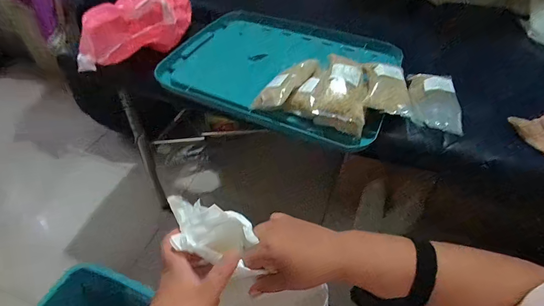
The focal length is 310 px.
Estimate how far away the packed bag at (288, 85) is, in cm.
60.4
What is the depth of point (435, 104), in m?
0.592
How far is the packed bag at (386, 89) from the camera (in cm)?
59.0
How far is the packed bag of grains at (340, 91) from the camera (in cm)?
57.4
